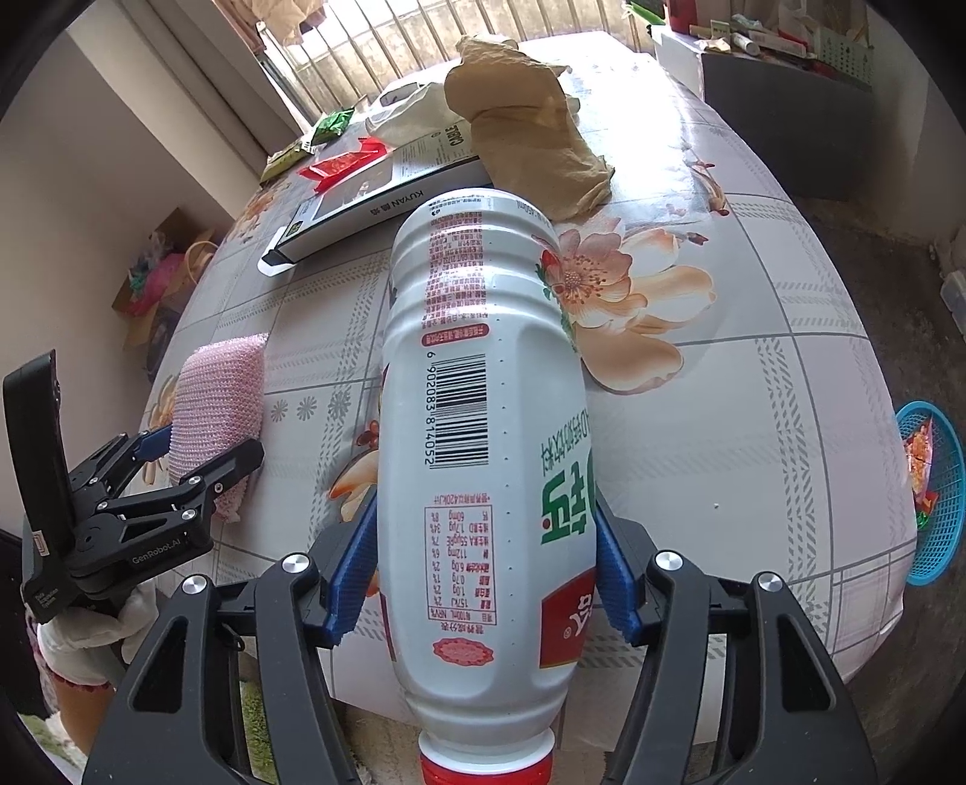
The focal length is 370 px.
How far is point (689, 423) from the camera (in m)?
0.118
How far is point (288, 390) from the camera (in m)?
0.197
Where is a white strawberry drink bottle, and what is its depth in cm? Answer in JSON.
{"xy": [488, 538], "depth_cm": 7.4}
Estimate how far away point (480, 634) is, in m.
0.069
